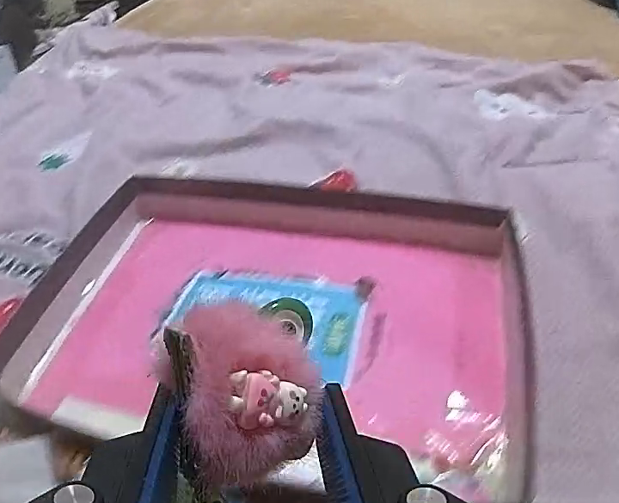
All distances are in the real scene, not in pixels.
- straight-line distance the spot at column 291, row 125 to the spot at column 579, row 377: 13.8 in.
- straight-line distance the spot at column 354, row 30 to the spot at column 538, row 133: 17.5 in.
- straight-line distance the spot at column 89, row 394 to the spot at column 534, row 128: 18.9 in.
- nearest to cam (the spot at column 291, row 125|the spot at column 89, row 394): The spot at column 89, row 394.
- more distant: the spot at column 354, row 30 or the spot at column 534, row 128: The spot at column 354, row 30.
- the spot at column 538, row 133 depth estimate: 19.7 in.
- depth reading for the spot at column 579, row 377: 11.2 in.
